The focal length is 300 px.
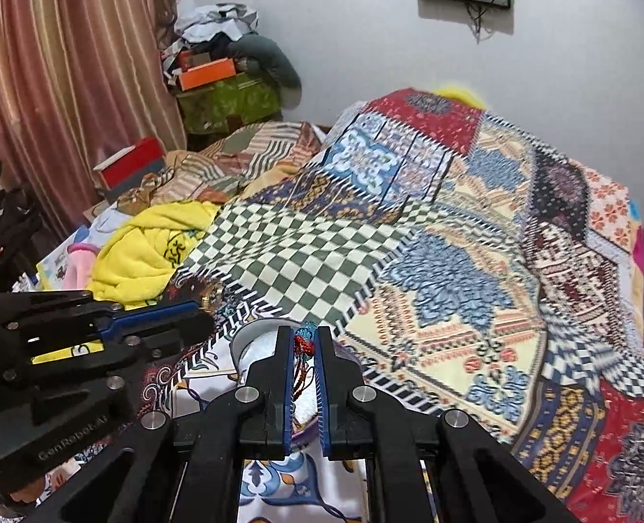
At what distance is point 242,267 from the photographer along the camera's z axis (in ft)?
0.931

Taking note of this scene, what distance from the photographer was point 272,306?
10.76 inches

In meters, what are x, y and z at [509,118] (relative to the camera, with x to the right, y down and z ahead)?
(0.839, -0.623, 1.016)

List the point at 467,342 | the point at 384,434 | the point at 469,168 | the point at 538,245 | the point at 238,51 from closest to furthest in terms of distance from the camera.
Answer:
the point at 384,434 < the point at 467,342 < the point at 538,245 < the point at 469,168 < the point at 238,51

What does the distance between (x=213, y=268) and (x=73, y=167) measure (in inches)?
61.94

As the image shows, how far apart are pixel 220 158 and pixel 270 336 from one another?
0.912 m

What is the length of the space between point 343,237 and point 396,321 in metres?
0.106

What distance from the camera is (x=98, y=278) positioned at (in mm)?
412

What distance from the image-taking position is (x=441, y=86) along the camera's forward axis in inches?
43.61

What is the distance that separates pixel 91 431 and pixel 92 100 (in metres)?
1.842

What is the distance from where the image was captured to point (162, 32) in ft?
4.286

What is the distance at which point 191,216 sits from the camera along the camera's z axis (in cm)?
47.5

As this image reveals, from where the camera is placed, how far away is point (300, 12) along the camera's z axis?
1145 millimetres

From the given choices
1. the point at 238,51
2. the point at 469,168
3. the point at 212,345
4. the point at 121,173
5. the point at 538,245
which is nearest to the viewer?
the point at 212,345

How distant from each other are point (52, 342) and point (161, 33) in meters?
2.140

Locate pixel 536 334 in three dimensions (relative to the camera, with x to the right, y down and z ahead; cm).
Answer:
(20.1, 6.6, 21.9)

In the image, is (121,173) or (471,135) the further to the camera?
(121,173)

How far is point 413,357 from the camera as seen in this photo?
217mm

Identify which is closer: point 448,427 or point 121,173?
point 448,427

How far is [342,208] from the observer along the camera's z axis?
0.481m

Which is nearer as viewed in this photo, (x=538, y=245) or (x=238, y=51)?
(x=538, y=245)

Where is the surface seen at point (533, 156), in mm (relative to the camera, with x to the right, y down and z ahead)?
(456, -221, 491)

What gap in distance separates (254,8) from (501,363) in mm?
1906
